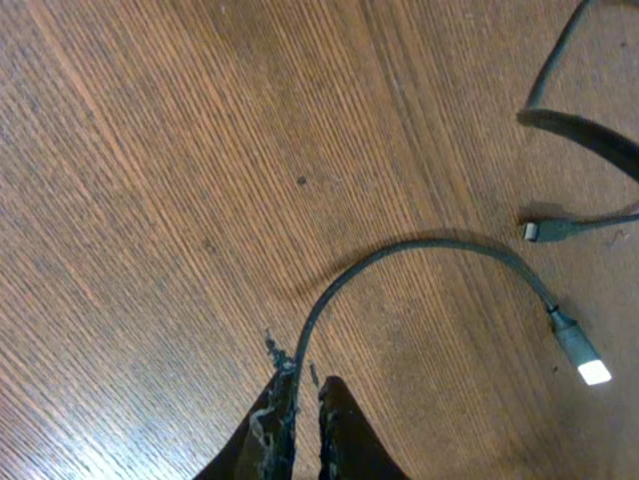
[INFO] sensor-to-point at (381, 191) distance: 189 millimetres.
[INFO] sensor-to-point at (522, 372) distance: 242 millimetres.
[INFO] sensor-to-point at (116, 418) distance: 167 millimetres.
